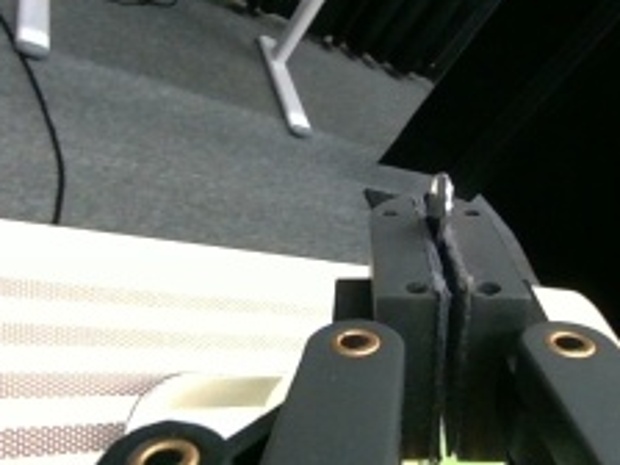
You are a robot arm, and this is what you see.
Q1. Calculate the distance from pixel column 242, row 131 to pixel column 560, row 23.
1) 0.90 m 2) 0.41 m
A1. 1

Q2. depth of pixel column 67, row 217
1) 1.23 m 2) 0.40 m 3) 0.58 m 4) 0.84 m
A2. 1

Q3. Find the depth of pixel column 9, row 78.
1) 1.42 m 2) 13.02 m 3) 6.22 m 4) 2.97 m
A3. 1

